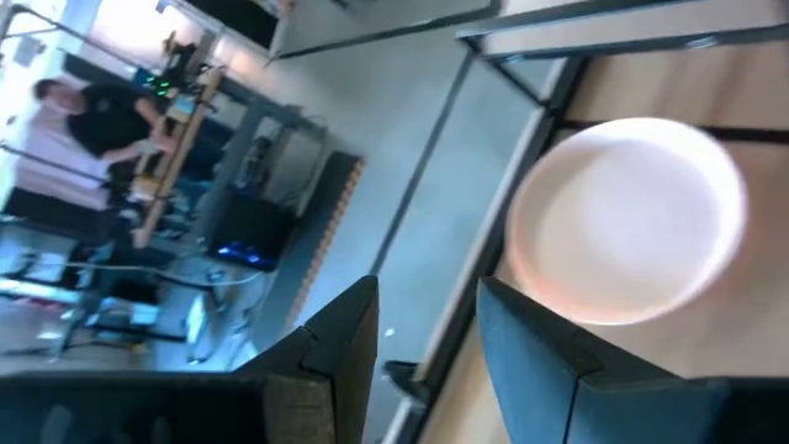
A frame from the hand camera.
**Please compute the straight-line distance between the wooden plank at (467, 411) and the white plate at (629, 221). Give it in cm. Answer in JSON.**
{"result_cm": 24.0}

